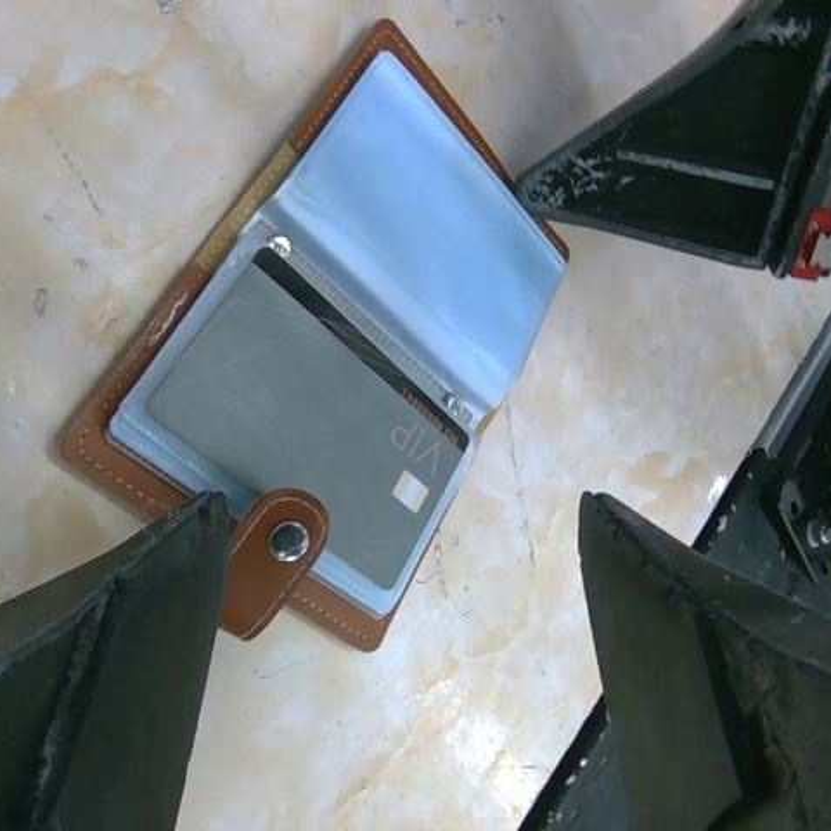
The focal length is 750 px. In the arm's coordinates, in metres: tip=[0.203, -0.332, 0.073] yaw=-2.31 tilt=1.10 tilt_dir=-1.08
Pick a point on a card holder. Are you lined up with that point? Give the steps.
Card holder: at (371, 272)
Going straight down, the gripper lands at: (306, 511)
Gap right in the picture ≈ 0.021 m
Gap up in the picture ≈ 0.066 m
Picture right, in the arm's axes = (cos(yaw), sin(yaw)) = (cos(-2.31), sin(-2.31)) = (-0.674, -0.739)
Picture up, in the arm's axes = (-sin(yaw), cos(yaw)) = (0.739, -0.674)
Move = gap right × picture right + gap up × picture up = 0.021 × (-0.674, -0.739) + 0.066 × (0.739, -0.674) = (0.035, -0.060) m
Target = tip + move = (0.203, -0.332) + (0.035, -0.060) = (0.238, -0.392) m
Length of the move = √(0.035² + (-0.060)²) = 0.069 m
Lined up (within 0.02 m)? 0.069 ≥ 0.02, so no
